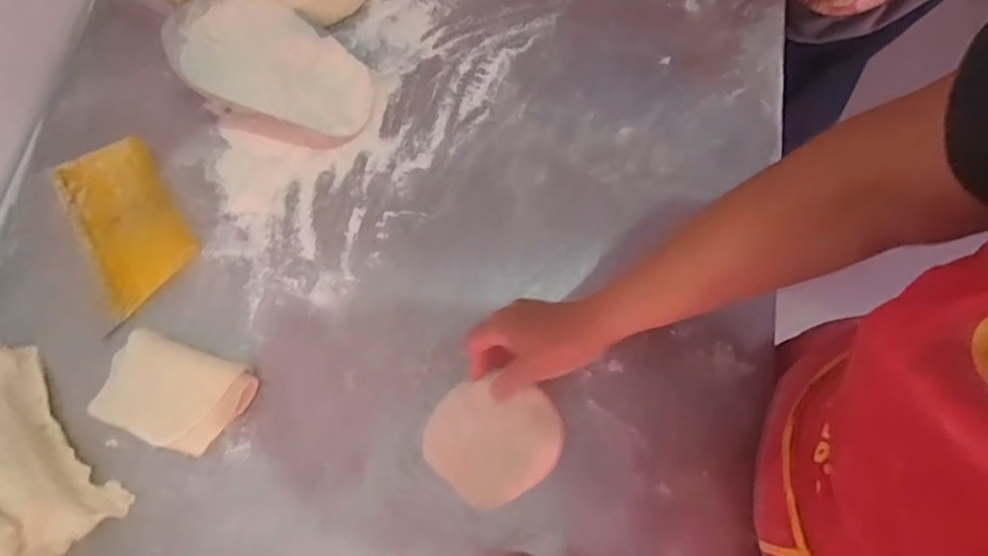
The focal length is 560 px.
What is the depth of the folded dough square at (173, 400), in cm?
51.2
